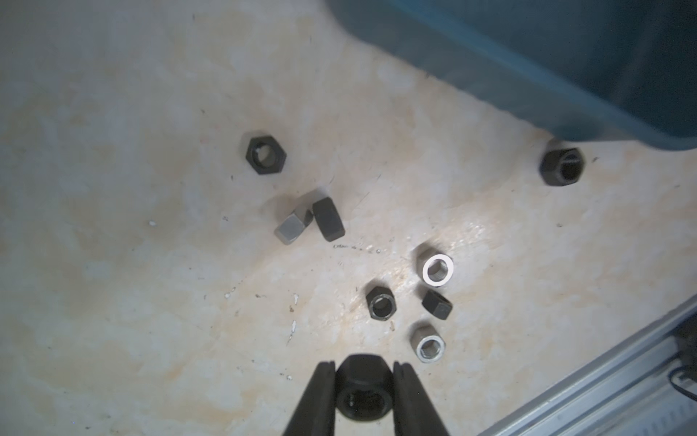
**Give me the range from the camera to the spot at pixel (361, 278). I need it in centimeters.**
Around 18.1 cm.

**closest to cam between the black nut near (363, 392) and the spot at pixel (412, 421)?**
Pretty sure it's the spot at pixel (412, 421).

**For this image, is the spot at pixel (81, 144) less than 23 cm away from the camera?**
Yes

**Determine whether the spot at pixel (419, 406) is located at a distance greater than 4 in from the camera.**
No

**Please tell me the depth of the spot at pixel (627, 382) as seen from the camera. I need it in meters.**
Estimated at 0.237 m.

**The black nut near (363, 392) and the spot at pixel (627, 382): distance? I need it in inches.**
I get 12.4 in.

